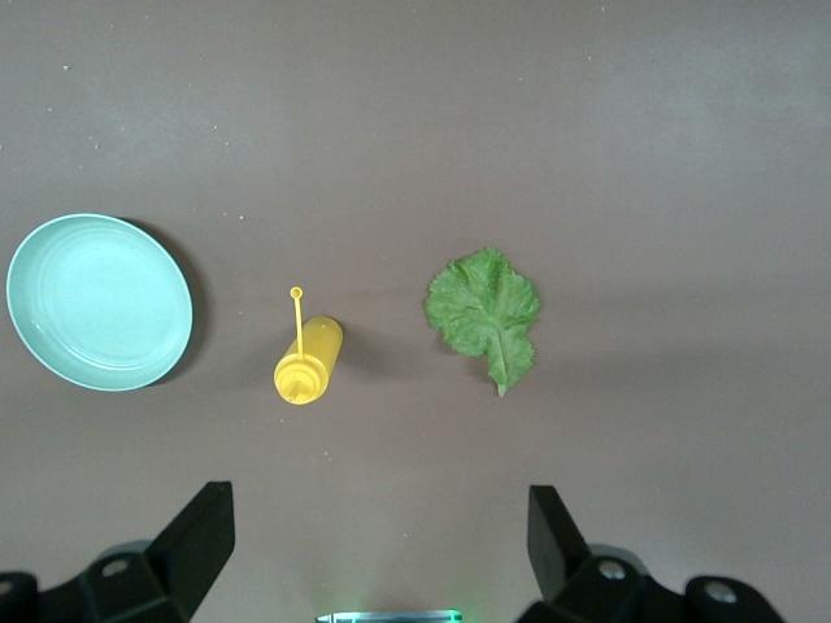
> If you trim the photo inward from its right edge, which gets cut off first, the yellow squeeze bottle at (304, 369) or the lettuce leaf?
the lettuce leaf
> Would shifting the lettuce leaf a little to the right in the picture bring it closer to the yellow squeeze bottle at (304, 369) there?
no
